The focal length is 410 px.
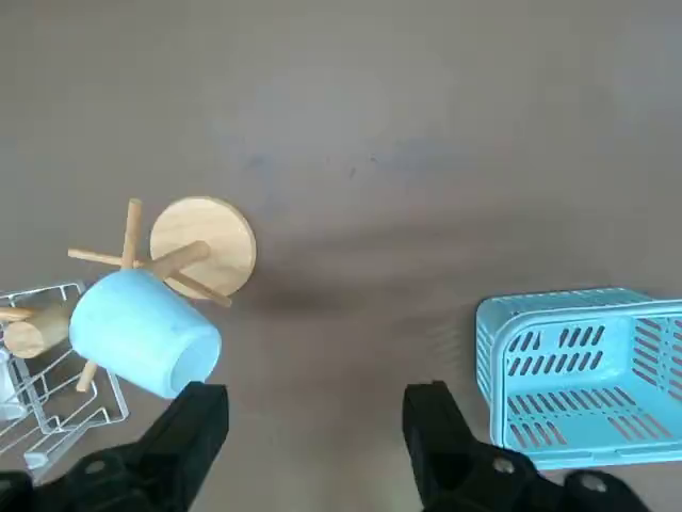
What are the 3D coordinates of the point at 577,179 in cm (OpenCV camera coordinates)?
(33.1, -11.5, 58.3)

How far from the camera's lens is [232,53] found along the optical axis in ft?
1.796

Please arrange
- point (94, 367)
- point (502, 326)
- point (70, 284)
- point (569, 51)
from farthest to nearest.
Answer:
point (70, 284), point (569, 51), point (502, 326), point (94, 367)

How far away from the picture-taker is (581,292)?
609 millimetres

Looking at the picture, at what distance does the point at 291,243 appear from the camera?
0.600 metres

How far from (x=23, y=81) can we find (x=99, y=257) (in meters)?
0.313

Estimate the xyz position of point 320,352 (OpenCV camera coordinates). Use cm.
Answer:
(-3.7, 14.2, 63.5)

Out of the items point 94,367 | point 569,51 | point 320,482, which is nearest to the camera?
point 94,367

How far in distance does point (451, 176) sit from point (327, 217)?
0.604 feet

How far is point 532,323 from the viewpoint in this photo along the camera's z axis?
1.512ft

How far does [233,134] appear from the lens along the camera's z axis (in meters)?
0.569

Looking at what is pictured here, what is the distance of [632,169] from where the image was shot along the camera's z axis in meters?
0.580

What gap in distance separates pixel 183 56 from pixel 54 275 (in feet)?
1.222

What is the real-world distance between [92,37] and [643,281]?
0.853m

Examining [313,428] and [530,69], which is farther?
[313,428]

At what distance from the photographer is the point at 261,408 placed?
2.146ft

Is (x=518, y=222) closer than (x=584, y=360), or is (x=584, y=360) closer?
(x=518, y=222)

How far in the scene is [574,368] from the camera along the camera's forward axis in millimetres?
638

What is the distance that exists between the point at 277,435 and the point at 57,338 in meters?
0.457

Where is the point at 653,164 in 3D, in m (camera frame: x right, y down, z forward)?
(0.439, -0.136, 0.579)

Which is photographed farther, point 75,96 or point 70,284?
point 70,284

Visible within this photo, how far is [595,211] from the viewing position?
59.2cm

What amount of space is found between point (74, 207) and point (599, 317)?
70.3 centimetres
